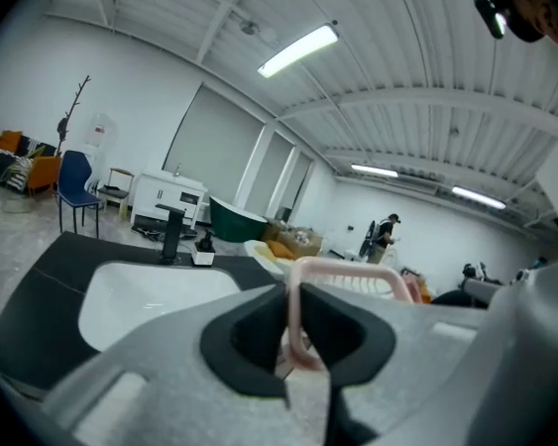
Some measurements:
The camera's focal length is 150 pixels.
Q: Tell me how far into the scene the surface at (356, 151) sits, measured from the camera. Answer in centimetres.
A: 312.1
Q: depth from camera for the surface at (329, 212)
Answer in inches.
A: 197.5
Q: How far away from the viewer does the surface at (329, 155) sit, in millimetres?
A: 3655
